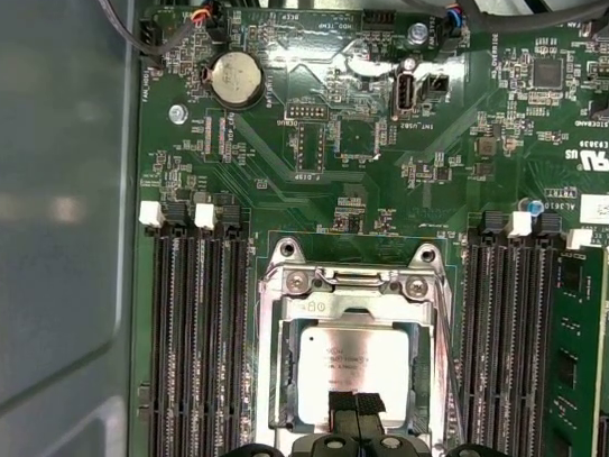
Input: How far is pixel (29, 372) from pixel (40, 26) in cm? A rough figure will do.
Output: 10
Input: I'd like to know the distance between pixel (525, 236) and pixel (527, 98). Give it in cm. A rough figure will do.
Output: 6
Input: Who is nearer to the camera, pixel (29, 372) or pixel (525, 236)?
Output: pixel (29, 372)
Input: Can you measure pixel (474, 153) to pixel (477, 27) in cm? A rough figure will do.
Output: 5
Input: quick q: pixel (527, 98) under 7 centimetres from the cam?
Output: Nope
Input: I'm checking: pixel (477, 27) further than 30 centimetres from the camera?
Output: Nope
